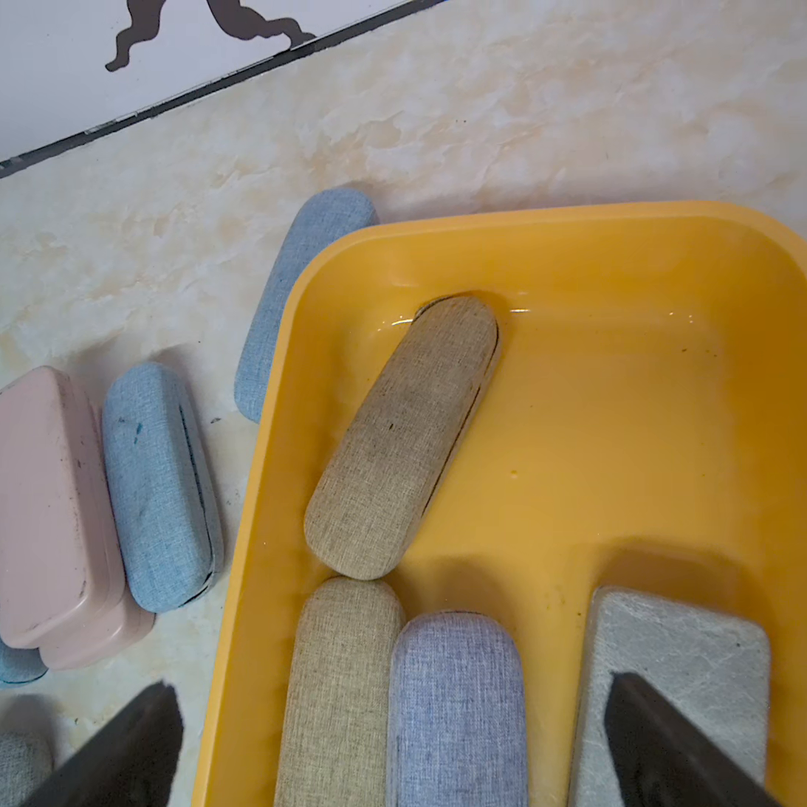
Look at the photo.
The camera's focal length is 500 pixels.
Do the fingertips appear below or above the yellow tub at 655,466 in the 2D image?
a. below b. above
a
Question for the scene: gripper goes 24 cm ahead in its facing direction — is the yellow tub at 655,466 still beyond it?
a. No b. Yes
a
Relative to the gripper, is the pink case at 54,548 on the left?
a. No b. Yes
b
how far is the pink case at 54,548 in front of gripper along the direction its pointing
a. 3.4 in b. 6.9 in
b
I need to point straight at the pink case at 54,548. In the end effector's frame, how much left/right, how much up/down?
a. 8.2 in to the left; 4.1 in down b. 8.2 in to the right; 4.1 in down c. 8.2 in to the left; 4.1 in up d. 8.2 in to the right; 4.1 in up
a
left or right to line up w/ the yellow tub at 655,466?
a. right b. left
a
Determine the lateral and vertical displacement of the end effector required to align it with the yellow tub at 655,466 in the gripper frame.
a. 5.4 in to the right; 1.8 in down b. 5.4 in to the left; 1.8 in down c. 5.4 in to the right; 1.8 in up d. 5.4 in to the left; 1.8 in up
a
